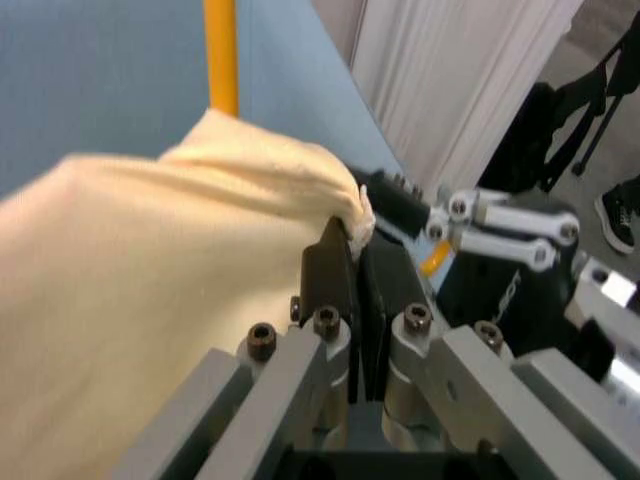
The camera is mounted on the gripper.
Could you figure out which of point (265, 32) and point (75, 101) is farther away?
point (265, 32)

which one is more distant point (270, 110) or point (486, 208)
point (270, 110)

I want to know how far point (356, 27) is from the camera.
1020 mm

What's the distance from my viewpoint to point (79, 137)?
471 mm

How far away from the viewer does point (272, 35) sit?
546 mm

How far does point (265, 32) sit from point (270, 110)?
100 mm

